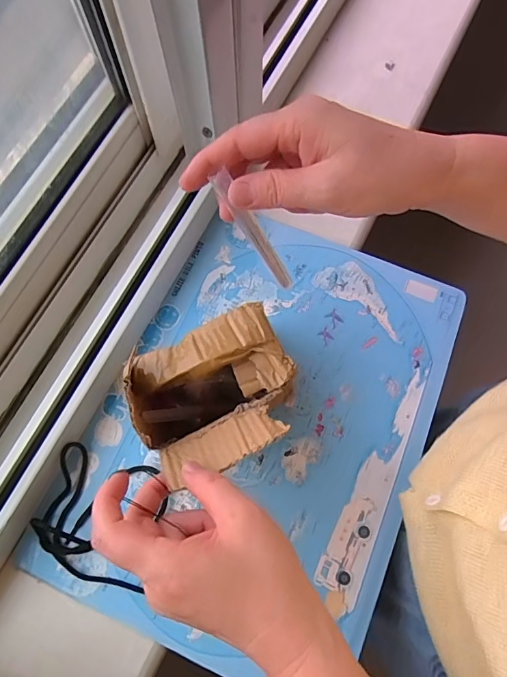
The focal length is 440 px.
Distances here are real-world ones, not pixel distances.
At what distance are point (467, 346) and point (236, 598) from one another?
590mm

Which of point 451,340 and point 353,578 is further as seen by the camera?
point 451,340

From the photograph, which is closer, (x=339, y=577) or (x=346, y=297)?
(x=339, y=577)

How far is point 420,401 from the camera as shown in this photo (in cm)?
40.8

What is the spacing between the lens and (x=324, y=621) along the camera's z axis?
23.0 cm

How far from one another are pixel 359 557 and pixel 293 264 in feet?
0.910

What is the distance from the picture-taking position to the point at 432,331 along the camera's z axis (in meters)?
0.430

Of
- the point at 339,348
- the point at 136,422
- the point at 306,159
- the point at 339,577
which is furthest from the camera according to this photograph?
the point at 339,348

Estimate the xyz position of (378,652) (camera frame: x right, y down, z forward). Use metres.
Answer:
(0.120, 0.299, 0.416)

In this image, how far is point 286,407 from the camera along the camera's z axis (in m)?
0.405

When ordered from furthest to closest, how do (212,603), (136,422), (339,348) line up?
(339,348), (136,422), (212,603)

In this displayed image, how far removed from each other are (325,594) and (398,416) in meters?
0.163

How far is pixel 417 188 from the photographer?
0.792 feet

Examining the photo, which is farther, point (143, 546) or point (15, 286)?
point (15, 286)

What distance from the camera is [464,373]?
69.1 centimetres

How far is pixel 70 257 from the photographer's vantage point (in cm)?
45.8

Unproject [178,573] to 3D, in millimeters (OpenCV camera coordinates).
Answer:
(-38, 118, 219)

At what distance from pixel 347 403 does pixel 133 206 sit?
310mm

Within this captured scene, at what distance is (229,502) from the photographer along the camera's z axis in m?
0.246

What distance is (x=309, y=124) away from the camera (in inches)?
9.20

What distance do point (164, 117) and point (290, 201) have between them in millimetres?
210

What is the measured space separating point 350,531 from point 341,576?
3.6 cm

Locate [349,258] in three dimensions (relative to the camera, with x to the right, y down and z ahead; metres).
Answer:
(0.099, -0.083, 0.447)
